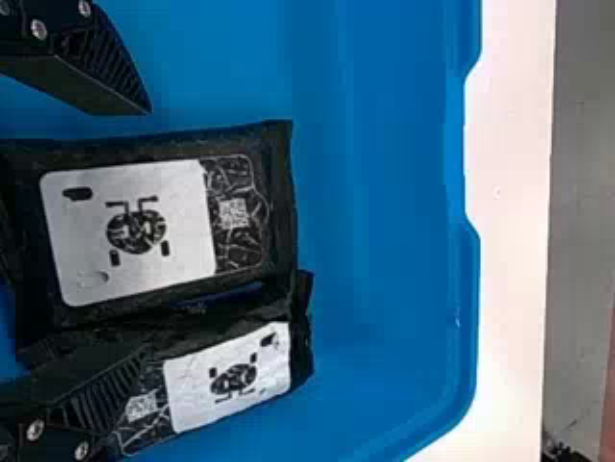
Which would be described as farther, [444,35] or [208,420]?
[208,420]

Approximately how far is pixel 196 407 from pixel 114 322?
6.1 centimetres

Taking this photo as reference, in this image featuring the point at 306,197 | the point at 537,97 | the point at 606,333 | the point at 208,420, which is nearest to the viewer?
the point at 208,420

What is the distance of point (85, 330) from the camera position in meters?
0.18

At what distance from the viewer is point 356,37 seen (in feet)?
0.76

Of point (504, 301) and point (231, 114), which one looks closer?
point (231, 114)

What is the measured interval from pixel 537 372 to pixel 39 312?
45.0 centimetres

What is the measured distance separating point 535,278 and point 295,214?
0.928 ft

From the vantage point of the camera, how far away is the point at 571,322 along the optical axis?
1.96m

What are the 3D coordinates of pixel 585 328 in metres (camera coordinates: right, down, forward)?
(1.358, 0.475, 2.043)

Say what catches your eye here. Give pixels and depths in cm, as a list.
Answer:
- white printed label [133,228]: 18.0 cm

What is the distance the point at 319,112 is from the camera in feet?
0.81

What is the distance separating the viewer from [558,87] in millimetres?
1553

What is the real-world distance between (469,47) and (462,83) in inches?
0.64

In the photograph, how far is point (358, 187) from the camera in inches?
10.35

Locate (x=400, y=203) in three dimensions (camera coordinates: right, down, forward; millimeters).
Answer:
(54, -16, 241)

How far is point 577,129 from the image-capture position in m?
1.66

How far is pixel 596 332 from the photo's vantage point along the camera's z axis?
211.0 cm
